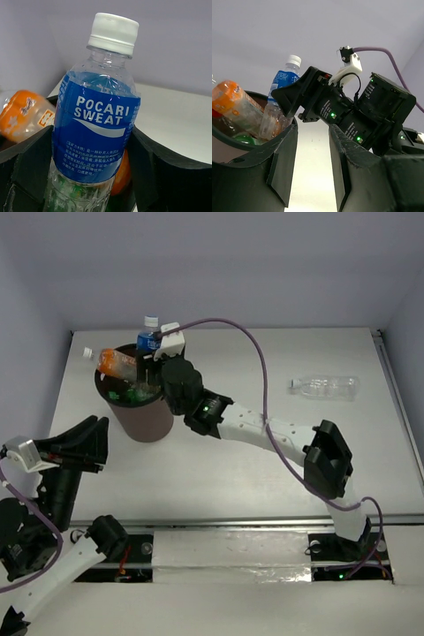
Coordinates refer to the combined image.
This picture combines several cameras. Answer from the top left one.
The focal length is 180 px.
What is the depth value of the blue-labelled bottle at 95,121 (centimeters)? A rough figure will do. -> 11 centimeters.
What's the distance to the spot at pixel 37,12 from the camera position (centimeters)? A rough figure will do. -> 54 centimeters.
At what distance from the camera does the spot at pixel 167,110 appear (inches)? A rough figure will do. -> 21 inches.
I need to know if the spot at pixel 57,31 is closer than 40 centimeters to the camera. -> No.
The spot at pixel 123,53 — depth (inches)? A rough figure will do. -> 5 inches.
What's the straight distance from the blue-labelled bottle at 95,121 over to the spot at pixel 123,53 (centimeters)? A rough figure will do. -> 5 centimeters.
